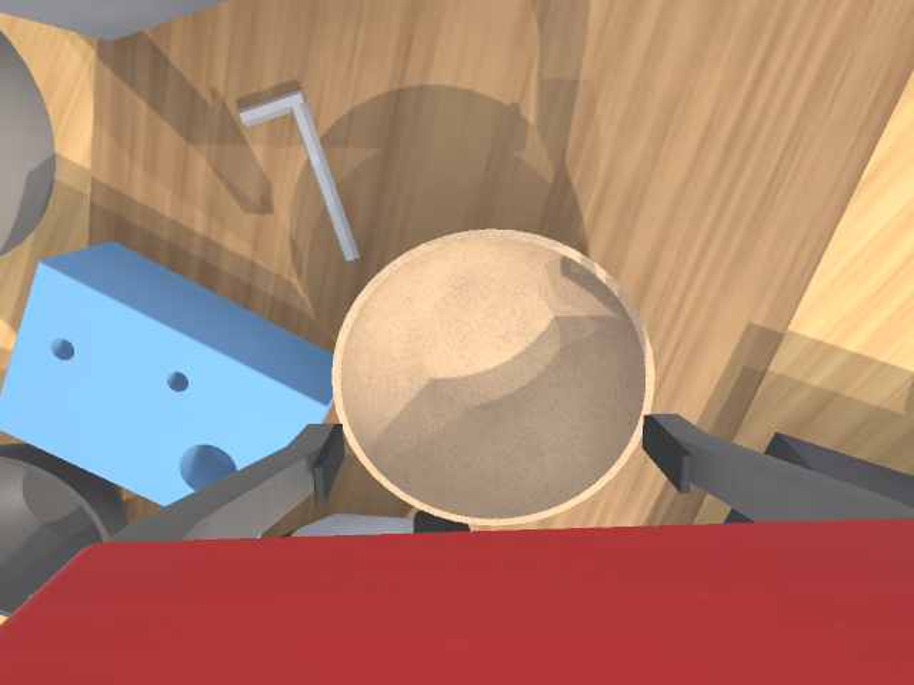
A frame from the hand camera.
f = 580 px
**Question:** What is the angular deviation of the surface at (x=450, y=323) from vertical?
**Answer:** ~90 degrees.

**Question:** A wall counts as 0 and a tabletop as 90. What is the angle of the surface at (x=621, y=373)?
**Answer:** ~21 degrees.

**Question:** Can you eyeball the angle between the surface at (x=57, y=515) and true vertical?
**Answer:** ~90 degrees.

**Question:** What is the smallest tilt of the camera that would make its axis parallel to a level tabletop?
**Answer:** ~71 degrees.

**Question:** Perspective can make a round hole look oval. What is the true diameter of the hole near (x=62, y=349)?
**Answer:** ~8 millimeters.

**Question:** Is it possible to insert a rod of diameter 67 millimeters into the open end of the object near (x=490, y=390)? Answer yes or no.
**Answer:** Yes.

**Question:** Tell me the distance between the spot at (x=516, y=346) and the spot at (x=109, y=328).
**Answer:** ~144 millimeters.

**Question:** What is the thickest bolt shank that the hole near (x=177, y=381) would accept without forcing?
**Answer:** ~8 millimeters.

